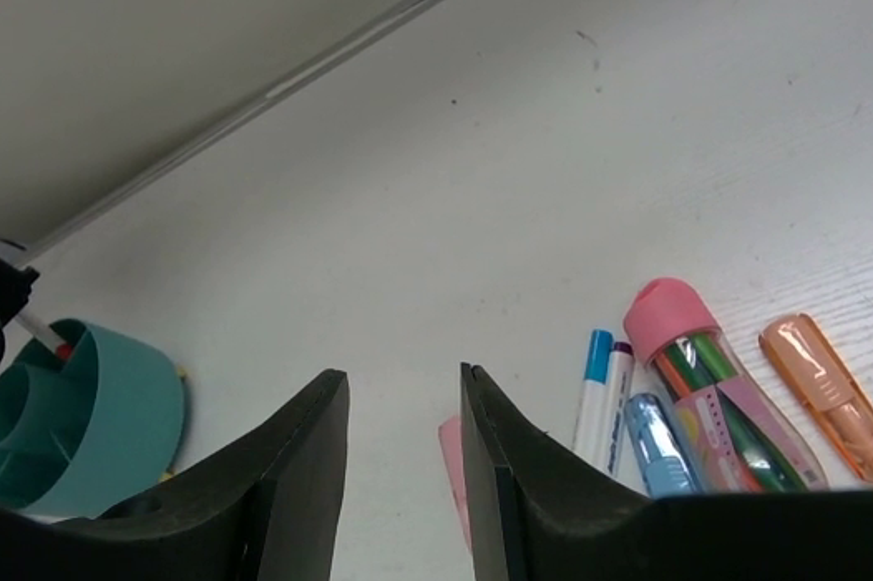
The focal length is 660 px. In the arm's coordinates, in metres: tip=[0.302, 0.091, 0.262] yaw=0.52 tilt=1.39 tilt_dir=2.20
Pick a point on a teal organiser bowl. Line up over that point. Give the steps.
Teal organiser bowl: pixel (82, 432)
Where the gripper would land: (666, 519)
Offset right in the picture ≈ -0.392 m
Offset up in the picture ≈ 0.087 m
Picture right, in the arm's axes = (cos(yaw), sin(yaw)) = (cos(0.52), sin(0.52)) = (0.868, 0.497)
Picture up, in the arm's axes = (-sin(yaw), cos(yaw)) = (-0.497, 0.868)
Move = offset right × picture right + offset up × picture up = -0.392 × (0.868, 0.497) + 0.087 × (-0.497, 0.868) = (-0.383, -0.119) m
Goal = tip + move = (0.302, 0.091) + (-0.383, -0.119) = (-0.081, -0.028) m
Length of the move = √((-0.383)² + (-0.119)²) = 0.401 m
Lined up already (within 0.02 m)? 0.401 ≥ 0.02, so no
